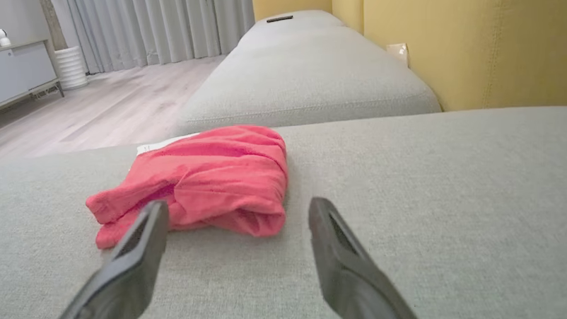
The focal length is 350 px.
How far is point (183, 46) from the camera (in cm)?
390.2
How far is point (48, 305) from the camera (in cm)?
25.2
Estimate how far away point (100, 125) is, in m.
2.095
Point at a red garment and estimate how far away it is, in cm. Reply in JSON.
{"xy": [215, 172], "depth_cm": 25.3}
